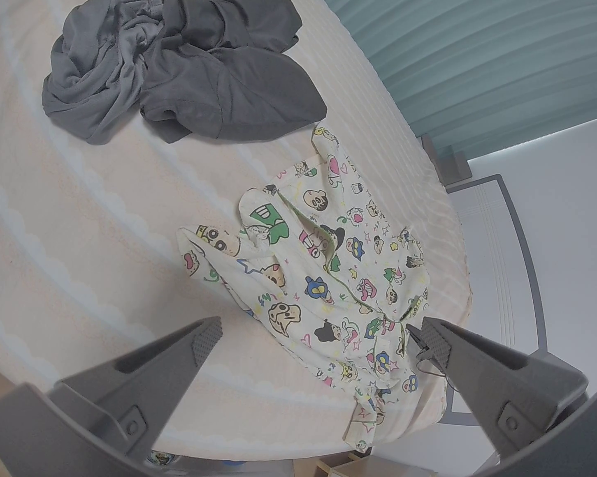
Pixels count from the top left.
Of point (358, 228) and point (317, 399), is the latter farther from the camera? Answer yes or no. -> no
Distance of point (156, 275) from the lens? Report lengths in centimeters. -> 17.8
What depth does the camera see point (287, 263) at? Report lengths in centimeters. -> 25.8
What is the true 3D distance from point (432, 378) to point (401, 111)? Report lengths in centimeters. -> 161.9
